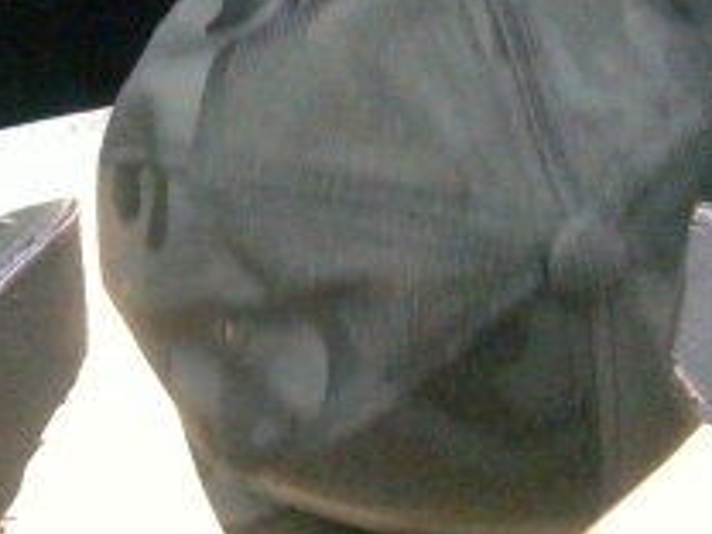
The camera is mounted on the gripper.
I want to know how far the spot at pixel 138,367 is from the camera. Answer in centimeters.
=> 38.4 cm
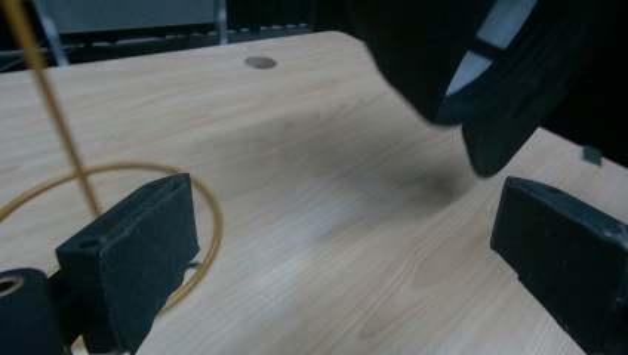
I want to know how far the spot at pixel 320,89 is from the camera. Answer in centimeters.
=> 46.0 cm
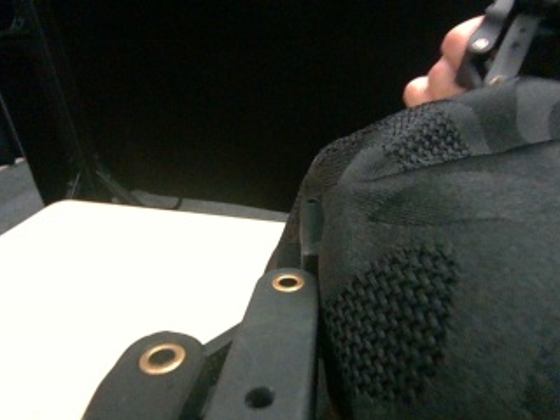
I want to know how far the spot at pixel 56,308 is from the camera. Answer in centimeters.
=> 41.2 cm
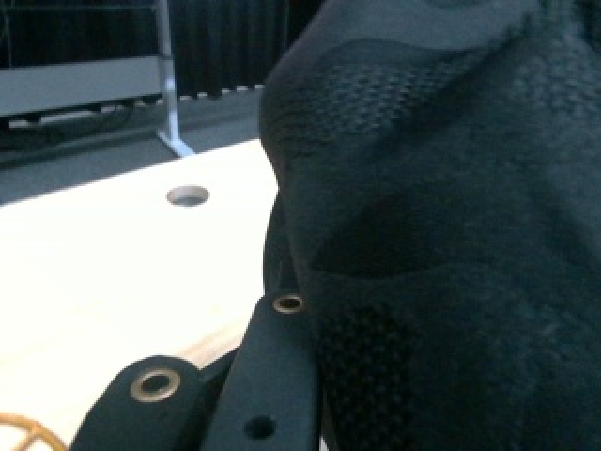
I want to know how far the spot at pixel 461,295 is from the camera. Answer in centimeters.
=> 5.9 cm
